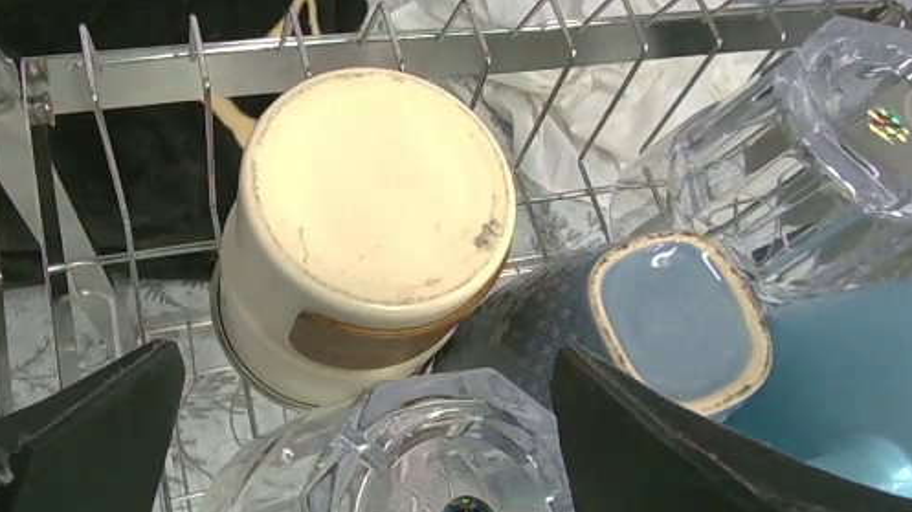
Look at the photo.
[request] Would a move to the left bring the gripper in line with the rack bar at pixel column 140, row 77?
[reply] yes
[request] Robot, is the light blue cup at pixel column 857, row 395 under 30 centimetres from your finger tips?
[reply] yes
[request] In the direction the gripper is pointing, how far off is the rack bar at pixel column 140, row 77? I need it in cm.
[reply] It's 11.4 centimetres.
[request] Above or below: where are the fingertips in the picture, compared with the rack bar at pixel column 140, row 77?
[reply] The fingertips appear below the rack bar at pixel column 140, row 77 in the picture.
